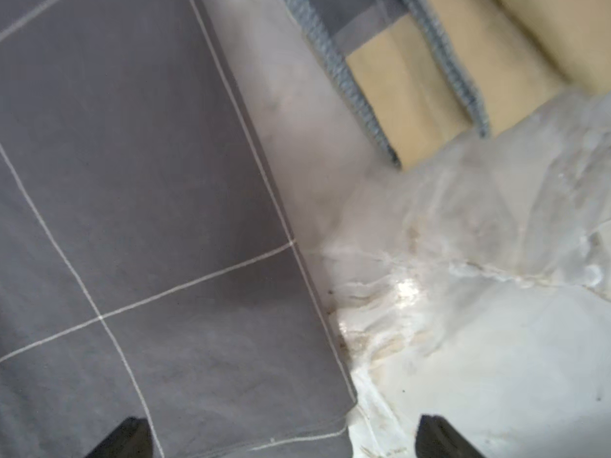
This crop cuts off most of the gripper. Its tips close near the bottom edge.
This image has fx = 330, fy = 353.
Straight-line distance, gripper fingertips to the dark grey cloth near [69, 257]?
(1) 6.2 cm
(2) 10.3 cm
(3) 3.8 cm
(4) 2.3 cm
2

